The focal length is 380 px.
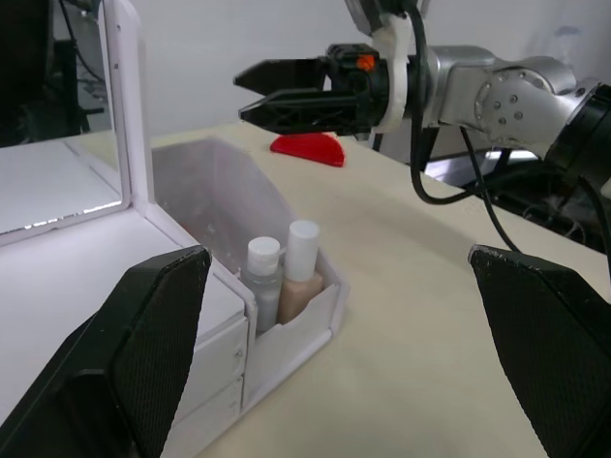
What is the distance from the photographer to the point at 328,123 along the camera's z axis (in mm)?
278

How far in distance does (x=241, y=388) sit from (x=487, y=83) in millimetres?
271

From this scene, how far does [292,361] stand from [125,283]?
0.27 meters

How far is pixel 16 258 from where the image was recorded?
9.09 inches

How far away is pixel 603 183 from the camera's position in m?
0.24

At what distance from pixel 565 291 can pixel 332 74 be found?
25.7cm

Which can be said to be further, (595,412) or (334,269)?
(334,269)

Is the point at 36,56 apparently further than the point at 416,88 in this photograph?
Yes

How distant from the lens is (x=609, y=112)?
23.3cm

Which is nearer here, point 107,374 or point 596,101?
point 107,374

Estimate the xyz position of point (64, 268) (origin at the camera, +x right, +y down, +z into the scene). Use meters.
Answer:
(-0.148, 0.024, 0.230)

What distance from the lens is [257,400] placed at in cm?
28.6

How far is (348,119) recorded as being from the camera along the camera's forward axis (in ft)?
0.91

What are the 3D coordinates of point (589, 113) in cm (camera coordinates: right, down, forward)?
(18.0, -7.3, 23.6)

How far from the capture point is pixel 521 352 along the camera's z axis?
0.264 ft

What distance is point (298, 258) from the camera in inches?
11.71

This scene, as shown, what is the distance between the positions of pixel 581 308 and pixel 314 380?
29.2 centimetres
